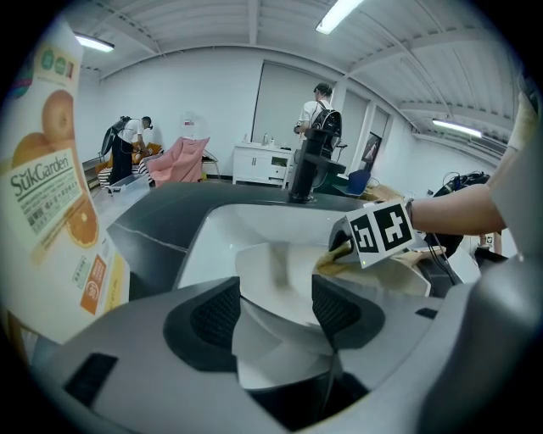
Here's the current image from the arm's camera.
**Question:** What's the distance from my viewpoint to the scrubber at pixel 330,258, in m?
**Answer:** approx. 0.289m

**Question:** Need the camera-distance difference: point 328,208 minus point 311,163. In m, please.
**Answer:** approx. 0.053m

**Question:** Does the camera see point 221,128 at a greater distance than point 352,242? (Y/N)
**Answer:** Y

**Question:** What's the distance from my viewpoint to point 277,111, in m?
**Answer:** approx. 2.202m

